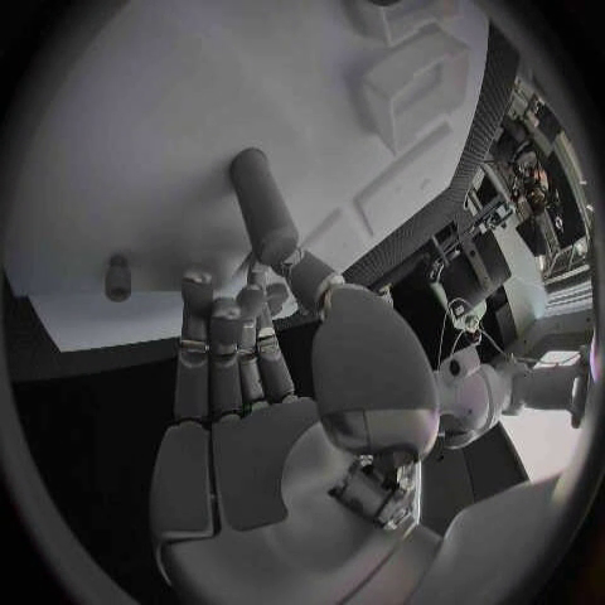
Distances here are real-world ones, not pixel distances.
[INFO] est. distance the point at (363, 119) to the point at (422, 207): 248 mm
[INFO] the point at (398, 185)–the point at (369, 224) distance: 54 mm
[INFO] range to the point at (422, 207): 233 mm
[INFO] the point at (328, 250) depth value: 185 mm
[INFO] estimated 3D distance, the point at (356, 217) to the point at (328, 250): 42 mm
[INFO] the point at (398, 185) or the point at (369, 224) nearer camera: the point at (398, 185)
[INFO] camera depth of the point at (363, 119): 71 mm
